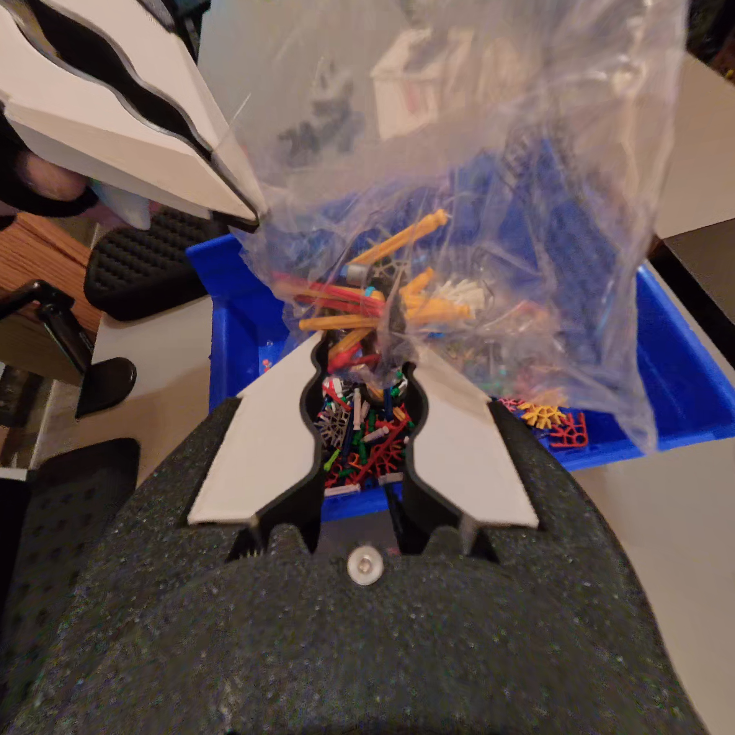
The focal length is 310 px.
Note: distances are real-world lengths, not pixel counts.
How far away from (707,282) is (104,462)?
0.543m

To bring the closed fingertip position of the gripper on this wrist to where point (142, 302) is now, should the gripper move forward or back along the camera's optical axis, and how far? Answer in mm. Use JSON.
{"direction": "forward", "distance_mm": 203}

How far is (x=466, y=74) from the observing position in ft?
0.243

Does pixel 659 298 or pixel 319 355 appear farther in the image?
pixel 659 298

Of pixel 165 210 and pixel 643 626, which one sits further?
pixel 165 210

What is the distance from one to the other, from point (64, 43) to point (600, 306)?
0.601 feet

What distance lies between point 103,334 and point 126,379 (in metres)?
0.092

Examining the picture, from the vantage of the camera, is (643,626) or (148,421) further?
(148,421)

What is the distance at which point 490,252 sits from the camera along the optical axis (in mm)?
86

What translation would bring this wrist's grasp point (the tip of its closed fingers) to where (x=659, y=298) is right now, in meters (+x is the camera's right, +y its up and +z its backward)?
(0.146, 0.020, -0.002)

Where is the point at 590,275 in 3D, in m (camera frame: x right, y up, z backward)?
(0.056, 0.023, -0.077)

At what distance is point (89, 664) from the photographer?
0.143 feet

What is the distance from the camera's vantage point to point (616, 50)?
62 mm

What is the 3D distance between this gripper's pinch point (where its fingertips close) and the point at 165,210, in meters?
0.386

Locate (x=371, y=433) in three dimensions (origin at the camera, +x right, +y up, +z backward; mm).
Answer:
(3, -52, -244)

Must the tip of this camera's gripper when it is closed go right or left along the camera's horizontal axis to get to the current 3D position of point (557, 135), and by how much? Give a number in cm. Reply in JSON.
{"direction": "right", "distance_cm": 4.3}

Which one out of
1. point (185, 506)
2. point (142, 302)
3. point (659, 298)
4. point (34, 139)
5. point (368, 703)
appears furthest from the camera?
point (142, 302)

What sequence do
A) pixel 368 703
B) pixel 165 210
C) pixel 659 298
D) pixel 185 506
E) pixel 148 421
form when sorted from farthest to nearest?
1. pixel 165 210
2. pixel 148 421
3. pixel 659 298
4. pixel 185 506
5. pixel 368 703

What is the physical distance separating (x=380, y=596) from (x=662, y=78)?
109mm

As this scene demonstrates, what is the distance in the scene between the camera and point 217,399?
24.7cm

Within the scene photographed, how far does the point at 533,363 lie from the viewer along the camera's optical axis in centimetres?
8.9

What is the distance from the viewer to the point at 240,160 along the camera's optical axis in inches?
4.04

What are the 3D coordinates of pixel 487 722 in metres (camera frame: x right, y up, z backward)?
(0.014, -0.043, -0.037)

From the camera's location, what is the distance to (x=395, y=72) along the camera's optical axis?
0.260 feet

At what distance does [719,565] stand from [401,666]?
0.266 m

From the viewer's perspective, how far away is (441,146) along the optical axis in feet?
0.267

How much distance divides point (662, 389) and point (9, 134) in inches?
10.96
